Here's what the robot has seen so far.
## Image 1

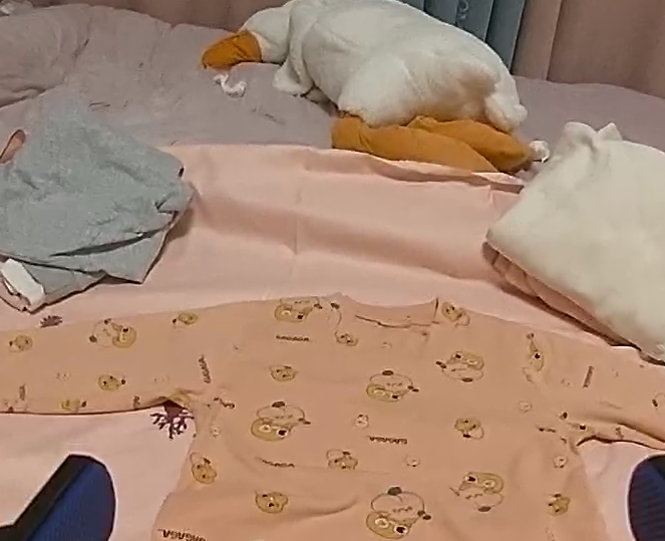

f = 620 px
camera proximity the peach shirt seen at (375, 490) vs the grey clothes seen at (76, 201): the peach shirt
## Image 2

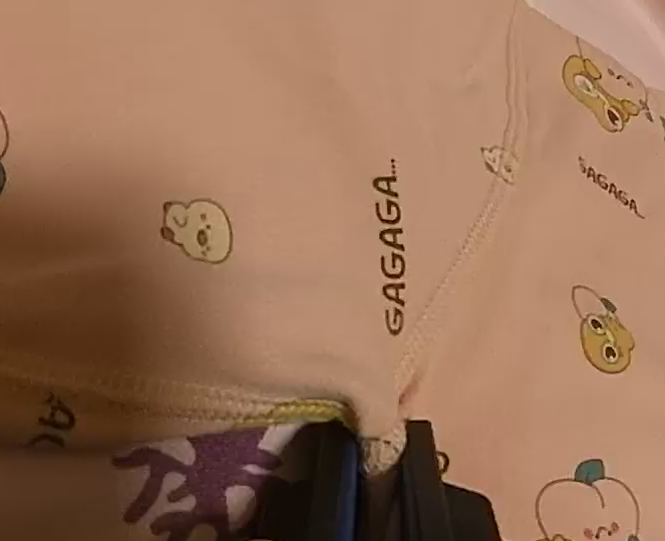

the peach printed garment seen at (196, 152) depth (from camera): 101 millimeters
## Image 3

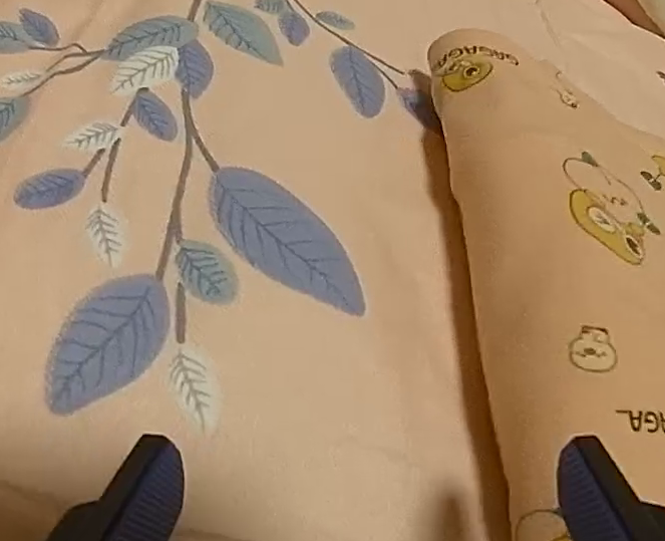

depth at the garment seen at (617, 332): 154 millimeters
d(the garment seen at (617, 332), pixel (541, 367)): 27 millimeters
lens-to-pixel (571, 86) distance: 233 millimeters
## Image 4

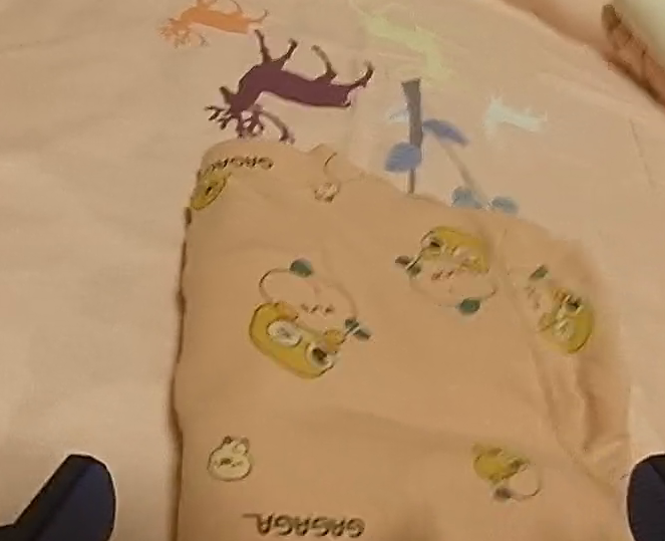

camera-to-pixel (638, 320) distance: 318 millimeters
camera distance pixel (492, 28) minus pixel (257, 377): 298 millimeters
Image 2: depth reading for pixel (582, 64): 189 millimeters
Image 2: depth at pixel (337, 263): 112 millimeters
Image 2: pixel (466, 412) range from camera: 124 millimeters
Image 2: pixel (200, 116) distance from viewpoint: 103 millimeters
